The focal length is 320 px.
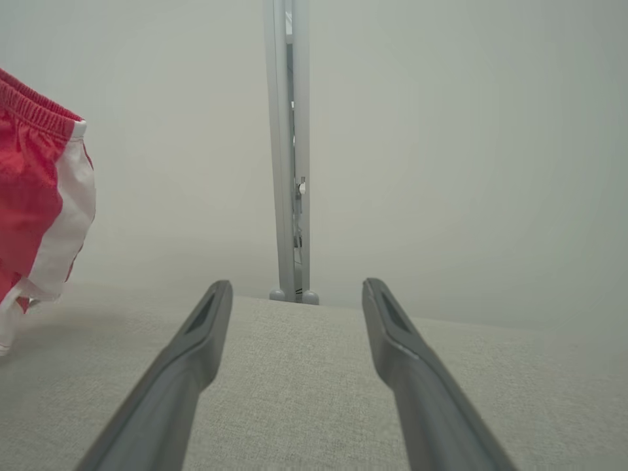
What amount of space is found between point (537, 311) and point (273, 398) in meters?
0.599

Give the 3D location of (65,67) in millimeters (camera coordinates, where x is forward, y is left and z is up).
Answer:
(691, 554, 378)

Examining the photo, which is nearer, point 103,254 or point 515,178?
point 515,178

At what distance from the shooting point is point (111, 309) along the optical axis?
416 millimetres

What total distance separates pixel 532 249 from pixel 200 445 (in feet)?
2.086

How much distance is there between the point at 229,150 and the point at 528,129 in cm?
54.5

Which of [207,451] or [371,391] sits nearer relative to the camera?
[207,451]

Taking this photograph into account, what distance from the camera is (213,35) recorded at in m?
0.614

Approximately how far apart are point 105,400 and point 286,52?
0.612m

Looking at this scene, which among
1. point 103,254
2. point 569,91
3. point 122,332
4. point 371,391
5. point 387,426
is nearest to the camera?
point 387,426

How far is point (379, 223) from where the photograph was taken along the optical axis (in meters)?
0.665

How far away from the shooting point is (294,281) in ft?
2.455

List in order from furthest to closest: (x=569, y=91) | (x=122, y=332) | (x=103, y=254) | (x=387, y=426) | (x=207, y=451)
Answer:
(x=103, y=254), (x=569, y=91), (x=122, y=332), (x=387, y=426), (x=207, y=451)

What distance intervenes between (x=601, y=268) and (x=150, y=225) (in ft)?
3.095

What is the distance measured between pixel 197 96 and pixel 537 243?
2.326 feet

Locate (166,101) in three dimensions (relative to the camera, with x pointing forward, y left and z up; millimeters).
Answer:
(670, 310, 280)

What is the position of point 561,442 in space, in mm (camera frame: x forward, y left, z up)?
(231, -185, -154)

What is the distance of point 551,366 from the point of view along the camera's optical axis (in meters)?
0.324

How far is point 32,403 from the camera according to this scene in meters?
0.246

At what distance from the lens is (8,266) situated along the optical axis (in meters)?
0.257

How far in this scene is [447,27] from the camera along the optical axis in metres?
0.551

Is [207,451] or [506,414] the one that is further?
[506,414]

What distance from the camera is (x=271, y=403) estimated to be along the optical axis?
256 mm
